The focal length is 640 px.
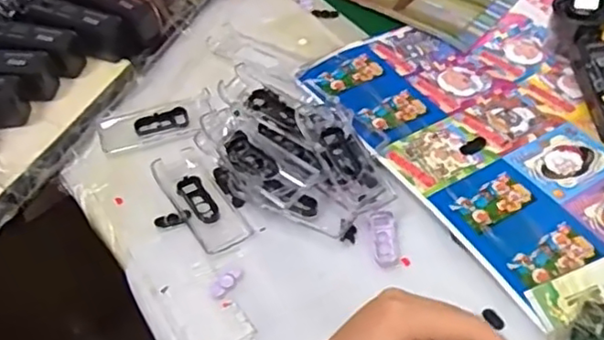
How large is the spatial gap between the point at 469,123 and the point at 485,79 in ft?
0.243

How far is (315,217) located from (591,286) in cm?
21.5

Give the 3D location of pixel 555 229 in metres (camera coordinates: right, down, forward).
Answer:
(0.203, 0.048, 0.513)

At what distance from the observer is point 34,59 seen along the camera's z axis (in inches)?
23.88

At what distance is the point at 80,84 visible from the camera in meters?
0.639

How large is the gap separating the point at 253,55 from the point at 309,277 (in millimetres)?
268

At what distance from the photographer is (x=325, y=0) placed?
2.430 feet

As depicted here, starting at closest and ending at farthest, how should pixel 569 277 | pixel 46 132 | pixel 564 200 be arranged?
1. pixel 569 277
2. pixel 564 200
3. pixel 46 132

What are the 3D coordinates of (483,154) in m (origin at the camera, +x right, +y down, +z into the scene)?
(0.162, -0.014, 0.571)

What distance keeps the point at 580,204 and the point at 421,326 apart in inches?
10.80

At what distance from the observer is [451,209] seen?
52.4cm

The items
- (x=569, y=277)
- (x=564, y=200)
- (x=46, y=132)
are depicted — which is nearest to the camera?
(x=569, y=277)

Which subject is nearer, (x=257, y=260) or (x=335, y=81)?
(x=257, y=260)

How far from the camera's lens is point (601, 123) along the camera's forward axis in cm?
58.0

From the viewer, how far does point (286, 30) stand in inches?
27.09

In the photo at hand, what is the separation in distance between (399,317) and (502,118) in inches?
13.28

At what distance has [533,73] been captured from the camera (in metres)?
0.656

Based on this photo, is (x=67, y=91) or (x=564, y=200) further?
(x=67, y=91)

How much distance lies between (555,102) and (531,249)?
19.1 cm

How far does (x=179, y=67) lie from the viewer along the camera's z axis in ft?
2.150

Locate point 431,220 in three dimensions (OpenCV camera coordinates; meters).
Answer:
(0.105, 0.041, 0.522)

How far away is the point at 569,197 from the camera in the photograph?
54.0cm
